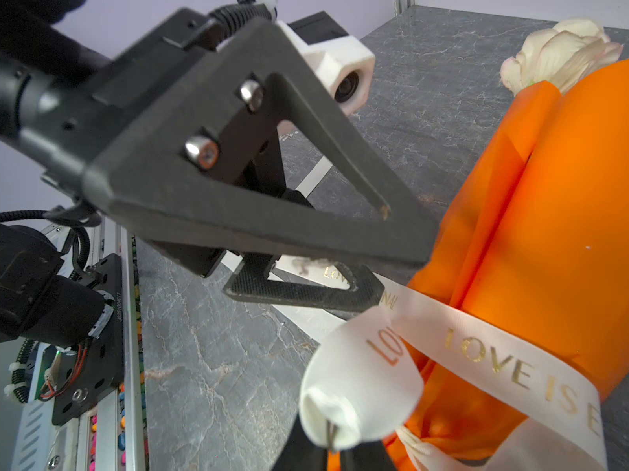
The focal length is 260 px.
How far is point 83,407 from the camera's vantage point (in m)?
0.29

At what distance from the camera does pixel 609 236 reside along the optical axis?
0.11 meters

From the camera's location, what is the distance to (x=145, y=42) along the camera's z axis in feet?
0.27

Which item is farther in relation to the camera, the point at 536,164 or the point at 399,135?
the point at 399,135

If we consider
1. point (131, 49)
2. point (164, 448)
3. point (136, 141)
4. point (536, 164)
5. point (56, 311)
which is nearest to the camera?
point (136, 141)

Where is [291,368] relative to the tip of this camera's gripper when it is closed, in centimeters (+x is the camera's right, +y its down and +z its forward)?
(-2.5, 6.2, 14.2)

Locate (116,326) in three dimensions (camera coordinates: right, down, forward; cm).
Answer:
(-23.0, 9.9, 33.2)

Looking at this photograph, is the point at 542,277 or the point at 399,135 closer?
the point at 542,277

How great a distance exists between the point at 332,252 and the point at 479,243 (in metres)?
0.12

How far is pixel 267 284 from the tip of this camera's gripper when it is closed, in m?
0.06

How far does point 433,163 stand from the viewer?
0.999ft

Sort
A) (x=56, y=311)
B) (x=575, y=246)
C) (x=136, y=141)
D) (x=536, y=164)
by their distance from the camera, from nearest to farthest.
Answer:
(x=136, y=141), (x=575, y=246), (x=536, y=164), (x=56, y=311)

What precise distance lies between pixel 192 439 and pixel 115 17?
0.55 meters

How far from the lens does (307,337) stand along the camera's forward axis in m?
0.25

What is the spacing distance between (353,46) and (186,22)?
0.08 meters

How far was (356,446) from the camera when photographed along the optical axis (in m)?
0.06

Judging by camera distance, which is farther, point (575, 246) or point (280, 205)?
point (575, 246)

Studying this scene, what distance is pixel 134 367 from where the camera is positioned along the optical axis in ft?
0.98

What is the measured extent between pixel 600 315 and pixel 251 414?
24.0 centimetres

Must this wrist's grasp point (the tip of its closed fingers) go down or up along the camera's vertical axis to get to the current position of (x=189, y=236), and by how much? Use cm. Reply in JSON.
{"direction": "up", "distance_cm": 4.7}

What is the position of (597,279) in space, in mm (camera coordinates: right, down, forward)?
(128, 19, 112)

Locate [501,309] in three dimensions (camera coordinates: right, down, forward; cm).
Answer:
(9.0, 3.3, 12.2)

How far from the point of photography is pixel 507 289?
124mm

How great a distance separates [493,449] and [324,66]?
20.0 cm

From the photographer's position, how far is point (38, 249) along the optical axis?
0.896 feet

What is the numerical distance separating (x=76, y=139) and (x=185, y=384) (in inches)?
10.37

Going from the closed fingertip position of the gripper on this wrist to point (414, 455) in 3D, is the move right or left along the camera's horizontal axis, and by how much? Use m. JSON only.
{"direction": "right", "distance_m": 0.044}
